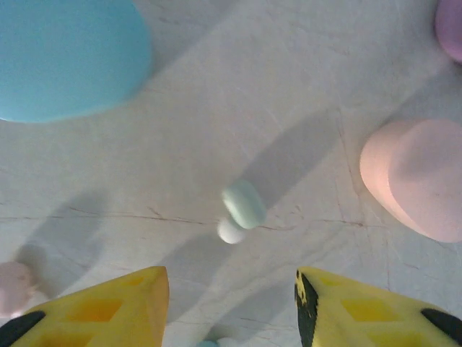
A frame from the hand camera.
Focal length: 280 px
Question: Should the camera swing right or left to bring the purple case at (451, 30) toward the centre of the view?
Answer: right

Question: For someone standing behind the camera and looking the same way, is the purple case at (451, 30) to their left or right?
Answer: right

